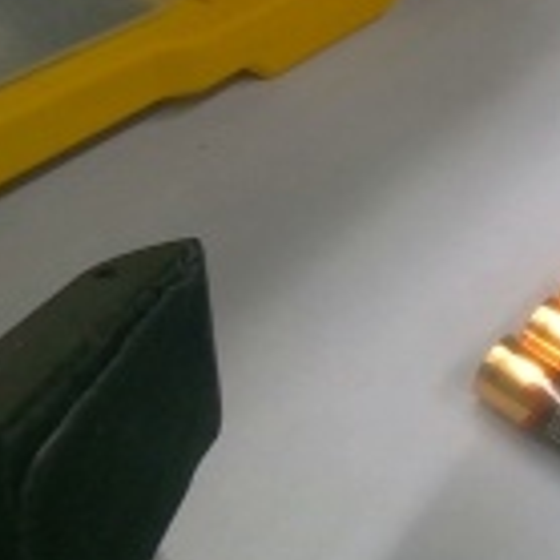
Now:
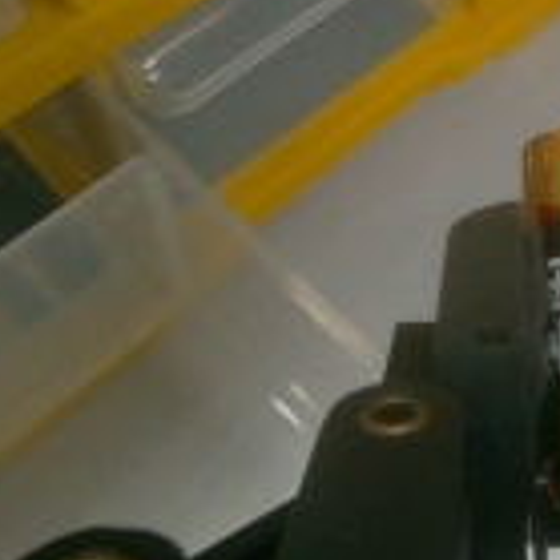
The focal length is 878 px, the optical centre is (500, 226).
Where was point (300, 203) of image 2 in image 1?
out of view
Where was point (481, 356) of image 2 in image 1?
on the gripper
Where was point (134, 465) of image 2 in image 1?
out of view
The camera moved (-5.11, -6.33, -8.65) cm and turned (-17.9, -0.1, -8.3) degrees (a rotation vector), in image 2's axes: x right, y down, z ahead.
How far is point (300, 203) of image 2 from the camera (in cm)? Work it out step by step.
Same point in image 1: out of view, so can't triangulate
Depth ≈ 26.6 cm
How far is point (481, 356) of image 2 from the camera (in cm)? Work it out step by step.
Same point in image 1: it moves with the camera, so can't triangulate
Depth ≈ 7.2 cm
